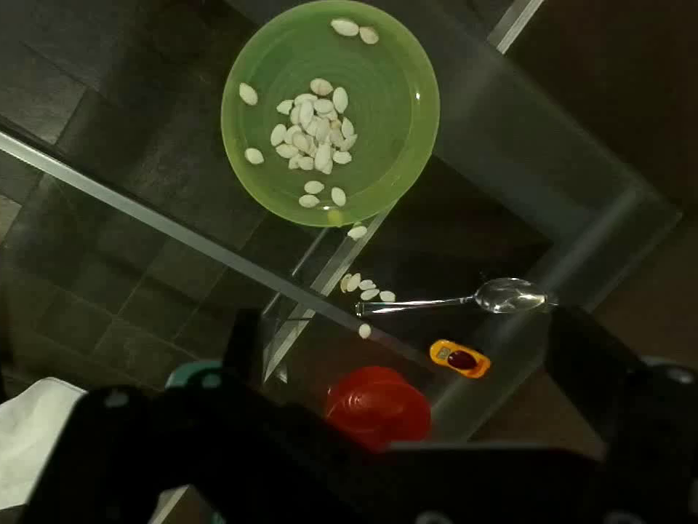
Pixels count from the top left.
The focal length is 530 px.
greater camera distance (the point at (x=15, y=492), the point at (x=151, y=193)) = The point at (x=15, y=492)
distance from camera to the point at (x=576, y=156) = 539mm
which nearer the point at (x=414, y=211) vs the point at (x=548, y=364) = The point at (x=548, y=364)
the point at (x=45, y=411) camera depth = 527mm
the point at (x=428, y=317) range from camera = 599mm
